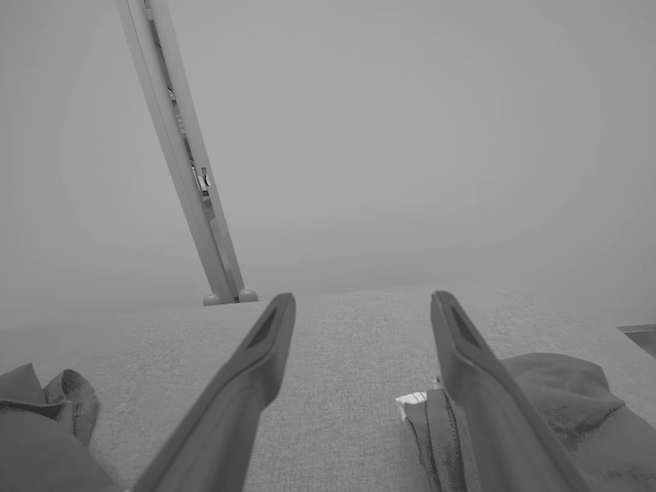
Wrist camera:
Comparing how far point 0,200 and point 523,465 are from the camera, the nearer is point 523,465.
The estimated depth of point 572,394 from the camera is 18.0 centimetres.
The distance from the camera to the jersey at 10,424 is 22.3 centimetres.
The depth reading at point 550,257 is 65.4 centimetres.
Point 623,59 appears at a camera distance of 51.0 centimetres.
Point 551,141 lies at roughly 57.5 centimetres from the camera.
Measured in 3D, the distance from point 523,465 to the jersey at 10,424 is 31.0 centimetres.
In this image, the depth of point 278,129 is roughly 62.0 centimetres.
